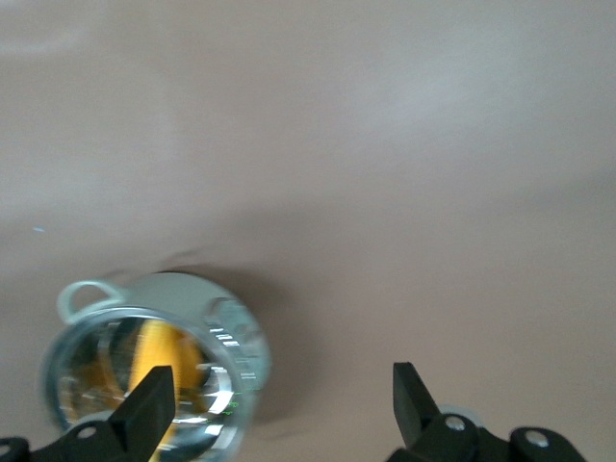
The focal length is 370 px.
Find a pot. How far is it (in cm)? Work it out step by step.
Pixel: (235, 346)
Edge pixels: (55, 340), (262, 389)
Span in pixels = √((262 − 55)² + (389 − 340)²) = 213 px
Real span ≈ 24.8 cm
Depth = focal length × real span / span in pixels = 370 × 24.8 / 213 = 43.1 cm
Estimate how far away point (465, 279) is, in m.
0.499
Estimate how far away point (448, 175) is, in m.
0.473
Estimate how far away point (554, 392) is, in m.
0.526
